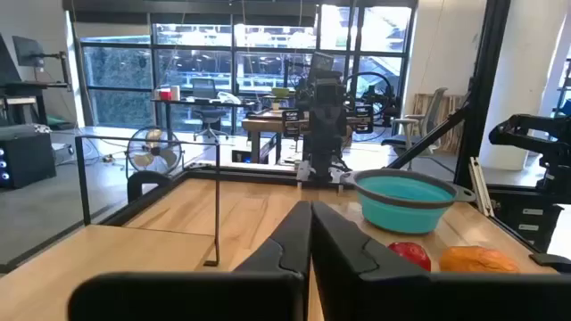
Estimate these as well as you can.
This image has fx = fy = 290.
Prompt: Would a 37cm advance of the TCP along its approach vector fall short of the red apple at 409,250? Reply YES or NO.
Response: NO.

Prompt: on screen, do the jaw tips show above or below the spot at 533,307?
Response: Above.

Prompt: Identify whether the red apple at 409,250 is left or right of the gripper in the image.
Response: Right.

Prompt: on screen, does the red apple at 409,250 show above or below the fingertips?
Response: Below.

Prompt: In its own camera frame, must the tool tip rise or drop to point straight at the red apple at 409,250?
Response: Down.

